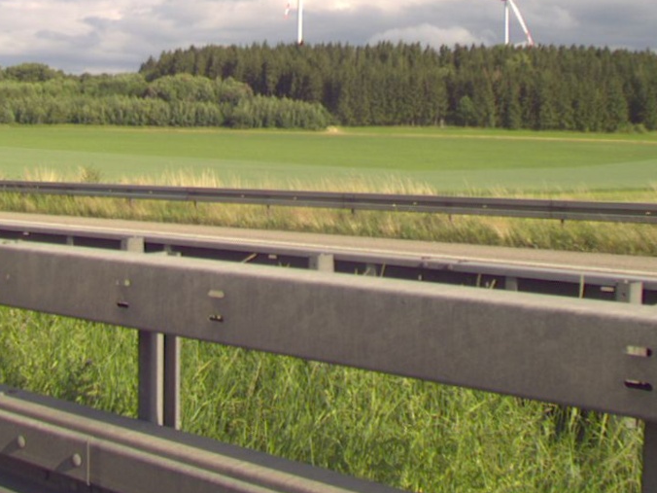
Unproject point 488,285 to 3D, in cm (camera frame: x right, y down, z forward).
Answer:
(181, 41, 1176)

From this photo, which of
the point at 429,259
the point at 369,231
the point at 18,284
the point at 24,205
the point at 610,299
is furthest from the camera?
the point at 24,205

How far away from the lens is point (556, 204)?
645 inches

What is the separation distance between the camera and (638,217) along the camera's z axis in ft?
51.6

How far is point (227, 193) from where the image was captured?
66.2 ft

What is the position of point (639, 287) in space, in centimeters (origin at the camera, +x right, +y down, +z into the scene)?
(346, 40, 1167)

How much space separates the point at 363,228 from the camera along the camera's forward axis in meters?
18.2

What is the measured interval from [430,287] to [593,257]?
15.3ft

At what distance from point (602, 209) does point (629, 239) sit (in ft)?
2.15

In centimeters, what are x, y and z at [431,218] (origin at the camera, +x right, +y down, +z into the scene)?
(180, -53, 1801)

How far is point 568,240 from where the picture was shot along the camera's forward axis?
16.1m

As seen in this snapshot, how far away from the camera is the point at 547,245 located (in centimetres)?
1618

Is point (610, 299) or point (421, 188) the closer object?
point (610, 299)

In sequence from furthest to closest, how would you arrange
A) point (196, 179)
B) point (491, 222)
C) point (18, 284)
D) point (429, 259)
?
point (196, 179) > point (491, 222) > point (429, 259) > point (18, 284)

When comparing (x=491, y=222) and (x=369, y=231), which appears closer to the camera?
(x=491, y=222)

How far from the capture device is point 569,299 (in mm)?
10846

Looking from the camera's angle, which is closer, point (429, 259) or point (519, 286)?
point (519, 286)

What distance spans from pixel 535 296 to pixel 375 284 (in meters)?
1.78

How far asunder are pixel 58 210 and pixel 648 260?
13.6 meters

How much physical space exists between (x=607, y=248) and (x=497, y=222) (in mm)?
1851

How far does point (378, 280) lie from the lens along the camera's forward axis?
12153 millimetres

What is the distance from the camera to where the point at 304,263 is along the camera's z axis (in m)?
13.7

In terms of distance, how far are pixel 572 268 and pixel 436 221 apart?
15.5ft
